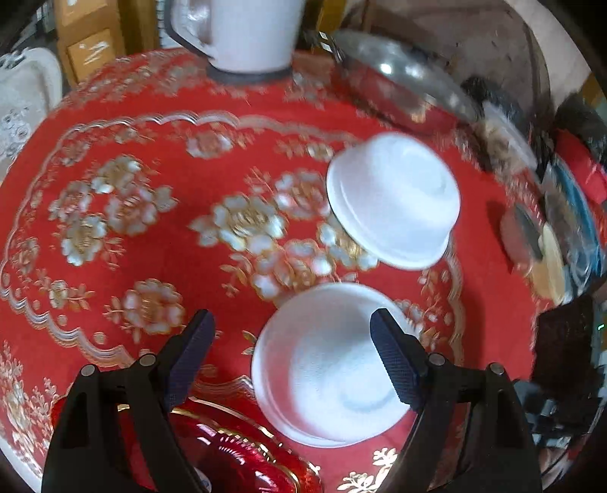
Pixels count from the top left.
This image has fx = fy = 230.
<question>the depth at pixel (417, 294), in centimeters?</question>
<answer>18.8 cm, roughly.</answer>
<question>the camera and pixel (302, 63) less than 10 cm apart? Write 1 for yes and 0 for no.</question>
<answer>0</answer>
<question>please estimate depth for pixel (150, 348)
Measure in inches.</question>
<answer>Maybe 5.5 in.</answer>
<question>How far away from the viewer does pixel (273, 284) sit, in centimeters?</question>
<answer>I'd say 17.3 cm.</answer>
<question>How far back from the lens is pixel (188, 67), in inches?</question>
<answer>Estimated at 11.2 in.</answer>
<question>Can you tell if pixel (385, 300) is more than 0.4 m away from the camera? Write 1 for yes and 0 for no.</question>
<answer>0</answer>
